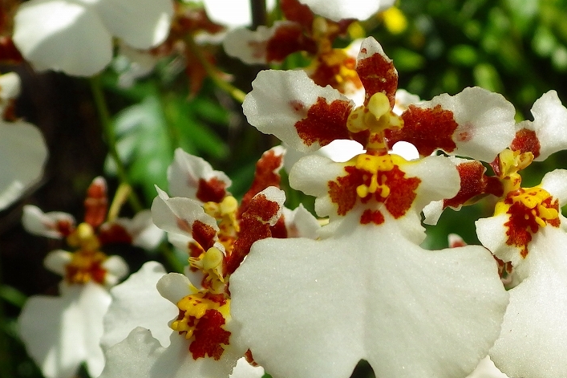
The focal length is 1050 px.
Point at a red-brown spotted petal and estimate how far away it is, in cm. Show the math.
Pixel: (459, 125)
Endpoints: (386, 133), (513, 122)
Size in the image = sqrt((513 - 386)**2 + (133 - 122)**2) = 127 px
Physical size ~ 1.5 cm
Distance from the camera = focal length * physical size / size in the image = 1050 * 1.5 / 127 = 12.4 cm
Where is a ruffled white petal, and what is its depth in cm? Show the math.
Pixel: (366, 310)
Endpoints: (233, 305), (500, 318)
Size in the image = sqrt((500 - 233)**2 + (318 - 305)**2) = 267 px
Physical size ~ 2.9 cm
Distance from the camera = focal length * physical size / size in the image = 1050 * 2.9 / 267 = 11.4 cm
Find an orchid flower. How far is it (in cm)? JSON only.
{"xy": [370, 240], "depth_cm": 11.9}
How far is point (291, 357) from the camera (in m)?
0.113
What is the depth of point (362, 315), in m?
0.115
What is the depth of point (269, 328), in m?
0.113
